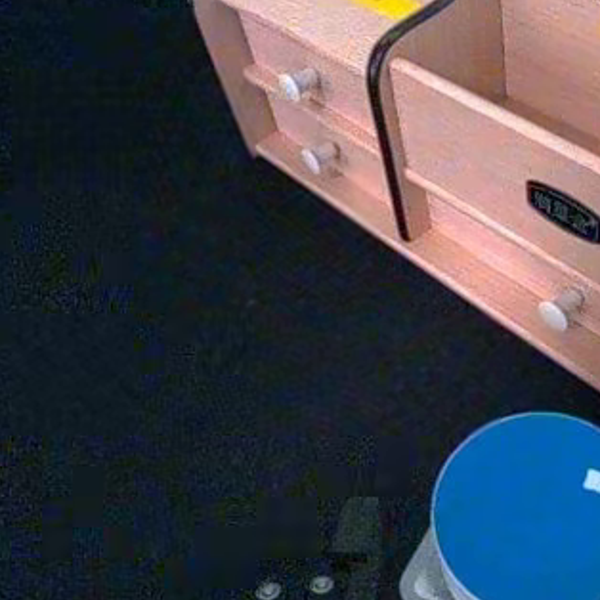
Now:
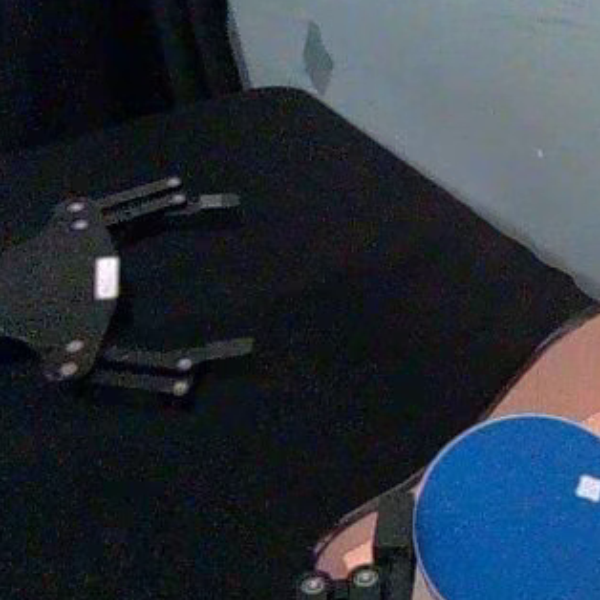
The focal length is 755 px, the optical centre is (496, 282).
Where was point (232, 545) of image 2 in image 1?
[128, 107]
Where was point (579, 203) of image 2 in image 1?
out of view
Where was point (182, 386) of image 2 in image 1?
out of view
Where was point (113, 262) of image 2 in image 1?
out of view
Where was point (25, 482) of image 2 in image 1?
out of view
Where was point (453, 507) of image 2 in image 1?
moved
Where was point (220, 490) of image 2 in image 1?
[108, 79]
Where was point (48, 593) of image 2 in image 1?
out of view
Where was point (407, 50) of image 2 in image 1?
out of view
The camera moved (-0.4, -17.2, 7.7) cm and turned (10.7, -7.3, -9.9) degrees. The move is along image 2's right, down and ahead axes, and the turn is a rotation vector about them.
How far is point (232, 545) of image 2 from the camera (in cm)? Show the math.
Match in image 1: (128, 107)
Lens distortion: small
Corrected for the turn = (128, 107) rotated by (-10.7, 7.3, 9.9) degrees = (270, 208)
Shift in y = 208 - 545 = -337 px
Pixels from centre = 208 - 282 = -74 px
Depth = (focal length × move down - pixels from centre × move ahead) / shift = (755 × (-17.2) - (-74) × 7.7) / (-337) = (-12986 - (-569.8)) / (-337) = -12416.2 / (-337) = 36.8 cm
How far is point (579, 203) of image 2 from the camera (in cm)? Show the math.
Match in image 1: out of view, so can't triangulate
Depth ≈ 49.8 cm
